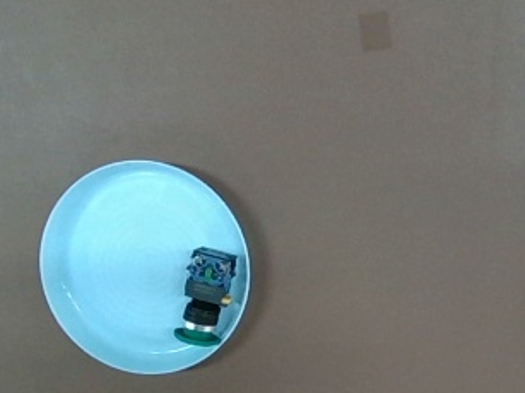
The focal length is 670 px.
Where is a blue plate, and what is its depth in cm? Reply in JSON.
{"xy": [123, 233], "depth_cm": 57.5}
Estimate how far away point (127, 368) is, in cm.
57.6
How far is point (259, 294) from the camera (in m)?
0.572
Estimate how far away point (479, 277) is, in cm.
54.8
